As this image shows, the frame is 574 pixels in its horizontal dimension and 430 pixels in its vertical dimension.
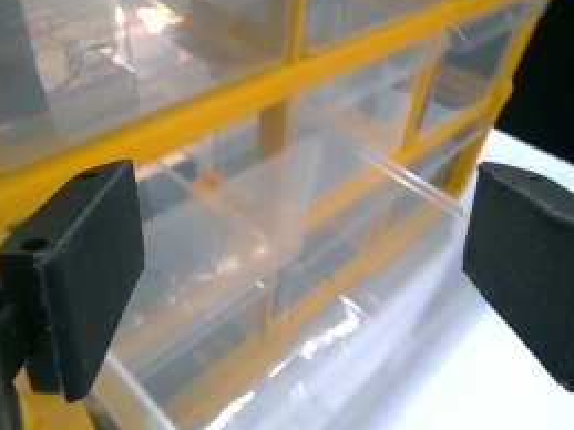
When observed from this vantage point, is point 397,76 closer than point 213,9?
No

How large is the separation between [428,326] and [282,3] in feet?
0.906

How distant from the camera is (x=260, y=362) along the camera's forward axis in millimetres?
319

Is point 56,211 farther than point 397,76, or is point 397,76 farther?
point 397,76

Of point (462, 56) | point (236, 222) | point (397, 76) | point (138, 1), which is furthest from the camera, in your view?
point (462, 56)

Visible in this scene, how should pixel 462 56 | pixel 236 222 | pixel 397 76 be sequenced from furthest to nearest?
pixel 462 56 > pixel 397 76 > pixel 236 222

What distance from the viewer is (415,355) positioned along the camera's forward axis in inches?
13.69

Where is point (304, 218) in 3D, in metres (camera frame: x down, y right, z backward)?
(0.002, 0.008, -0.236)

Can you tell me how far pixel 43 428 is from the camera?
177 mm

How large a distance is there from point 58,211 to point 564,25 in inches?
37.73

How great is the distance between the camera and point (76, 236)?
0.078 metres

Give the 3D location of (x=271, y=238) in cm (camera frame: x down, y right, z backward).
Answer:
(1.1, -0.7, -22.7)

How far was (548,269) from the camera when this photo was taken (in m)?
0.085

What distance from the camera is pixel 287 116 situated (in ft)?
0.666

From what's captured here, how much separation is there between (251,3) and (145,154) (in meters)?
0.062

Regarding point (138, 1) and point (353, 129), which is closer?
point (138, 1)

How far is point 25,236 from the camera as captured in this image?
75mm

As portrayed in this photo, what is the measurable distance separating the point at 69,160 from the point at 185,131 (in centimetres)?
3.9

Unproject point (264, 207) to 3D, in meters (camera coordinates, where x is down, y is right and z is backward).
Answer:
(-0.003, -0.010, -0.208)

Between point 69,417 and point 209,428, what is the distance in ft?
0.413

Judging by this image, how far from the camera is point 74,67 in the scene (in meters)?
0.129

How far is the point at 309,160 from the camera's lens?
0.680 ft
